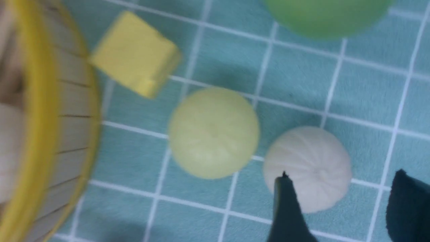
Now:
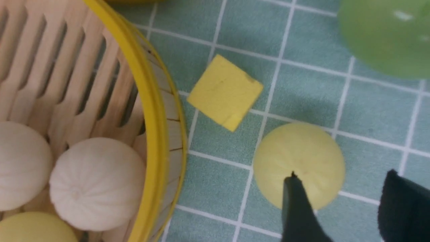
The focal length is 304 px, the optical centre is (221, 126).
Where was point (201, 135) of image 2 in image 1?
[117, 103]
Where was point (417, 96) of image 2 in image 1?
[338, 63]
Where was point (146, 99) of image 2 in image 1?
[29, 52]
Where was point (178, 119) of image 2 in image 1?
[87, 85]
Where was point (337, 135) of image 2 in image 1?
[258, 101]
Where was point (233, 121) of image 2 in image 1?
[143, 84]
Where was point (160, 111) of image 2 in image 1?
[47, 66]
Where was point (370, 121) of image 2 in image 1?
[292, 88]
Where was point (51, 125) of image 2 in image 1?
out of view
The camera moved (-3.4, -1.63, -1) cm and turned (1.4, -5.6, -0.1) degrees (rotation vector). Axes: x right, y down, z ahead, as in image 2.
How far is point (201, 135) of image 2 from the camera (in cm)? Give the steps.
In image 1: (117, 103)
Lens distortion: small
With the camera's turn undone = (117, 103) rotated by (-1.4, 5.6, 0.1) degrees = (149, 111)
Shift in x = 149 - 201 = -52 px
Pixels from centre = 149 - 221 = -72 px
Depth = (focal length * move right - pixels from centre * move ahead) / shift = (304 * (-3.4) - (-72) * (-1)) / (-52) = (-1033.6 - 72) / (-52) = -1105.6 / (-52) = 21.3 cm
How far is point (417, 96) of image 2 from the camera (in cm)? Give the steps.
In image 1: (338, 63)
Lens distortion: small
With the camera's turn undone = (338, 63) rotated by (-1.4, 5.6, 0.1) degrees = (373, 68)
Shift in x = 373 - 417 = -44 px
Pixels from centre = 373 - 221 = 152 px
Depth = (focal length * move right - pixels from centre * move ahead) / shift = (304 * (-3.4) - 152 * (-1)) / (-44) = (-1033.6 - (-152)) / (-44) = -881.6 / (-44) = 20.0 cm
